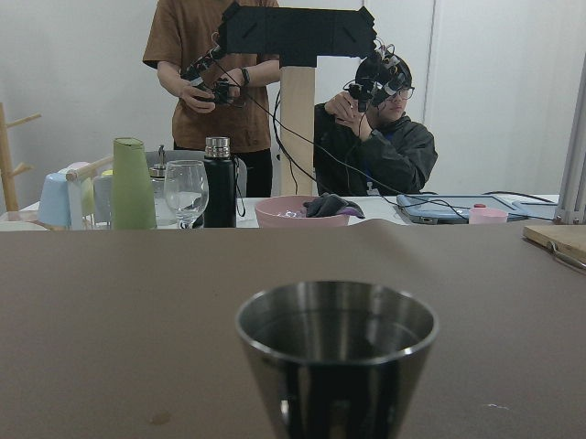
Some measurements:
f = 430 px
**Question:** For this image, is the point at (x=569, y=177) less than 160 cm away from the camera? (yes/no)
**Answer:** yes

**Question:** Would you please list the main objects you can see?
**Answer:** I can see a metal cup, a green tapered container, a clear stemmed glass, a black bottle, a pink bowl, a small pink container, a blue cup, a wooden post and some cables.

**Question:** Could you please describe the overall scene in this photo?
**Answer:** A shiny metal cup stands close to the camera on a brown surface. Behind it is a white table with assorted cups, containers and cables, and two people are beyond it against a pale wall. One person is standing and the other is lower down, wearing glasses and a dark jacket.

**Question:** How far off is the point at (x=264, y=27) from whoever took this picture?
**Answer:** 115.6 cm

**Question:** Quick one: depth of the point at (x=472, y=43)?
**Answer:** 259.4 cm

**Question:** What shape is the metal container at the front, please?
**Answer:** A tapered cup, wider at the top

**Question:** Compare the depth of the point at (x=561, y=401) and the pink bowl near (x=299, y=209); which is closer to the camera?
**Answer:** the point at (x=561, y=401)

